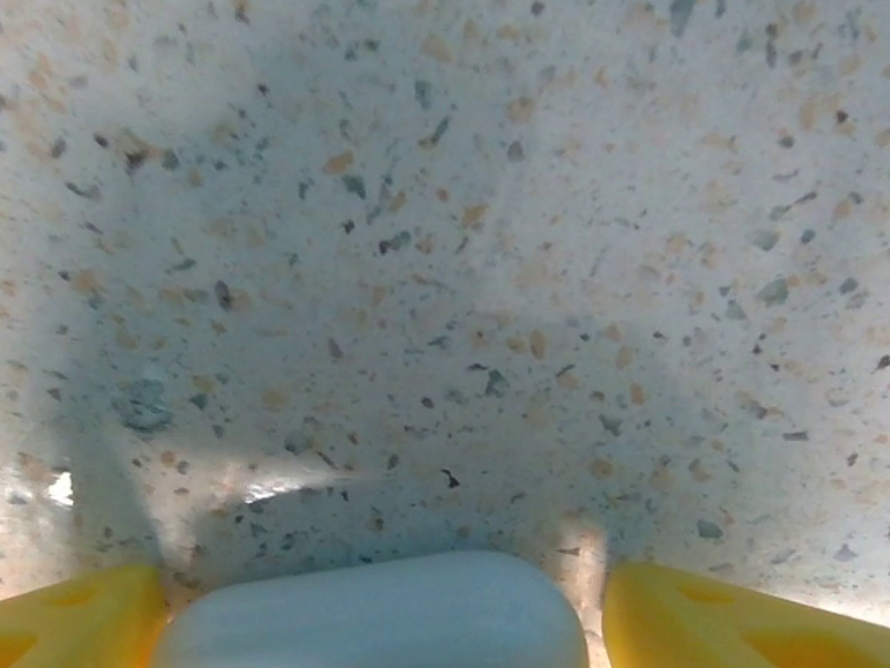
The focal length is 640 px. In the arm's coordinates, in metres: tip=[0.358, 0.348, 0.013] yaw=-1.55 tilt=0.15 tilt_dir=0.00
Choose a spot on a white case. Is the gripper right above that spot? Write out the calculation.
White case: pixel (363, 646)
Spot straight below the gripper: (382, 595)
Gap right in the image ≈ -0.002 m
Gap up in the image ≈ 0.005 m (measured parallel to the ground, though from here the point appears below the landing spot)
Image right, in the arm's axes = (cos(yaw), sin(yaw)) = (cos(-1.55), sin(-1.55)) = (0.021, -1.000)
Image up, in the arm's axes = (-sin(yaw), cos(yaw)) = (1.000, 0.021)
Move = gap right × image right + gap up × image up = -0.002 × (0.021, -1.000) + 0.005 × (1.000, 0.021) = (0.005, 0.002) m
New position = tip + move = (0.358, 0.348) + (0.005, 0.002) = (0.363, 0.350) m
Distance to move = √(0.005² + 0.002²) = 0.005 m
Lined up (within 0.02 m)? 0.005 < 0.02, so yes
